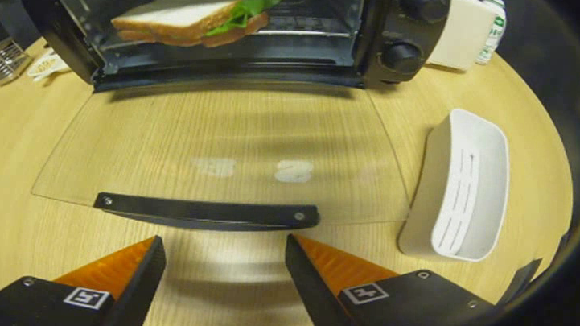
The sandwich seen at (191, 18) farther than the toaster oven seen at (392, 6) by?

2.4 centimeters.

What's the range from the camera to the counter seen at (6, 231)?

14.6 centimeters.

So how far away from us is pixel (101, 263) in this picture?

9.6 centimeters.

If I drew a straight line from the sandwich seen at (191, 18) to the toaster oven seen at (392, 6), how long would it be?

16.8 centimeters.

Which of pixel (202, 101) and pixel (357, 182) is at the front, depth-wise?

Pixel (357, 182).

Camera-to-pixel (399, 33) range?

18.2 centimeters.

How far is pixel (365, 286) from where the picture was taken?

9.1 centimeters.

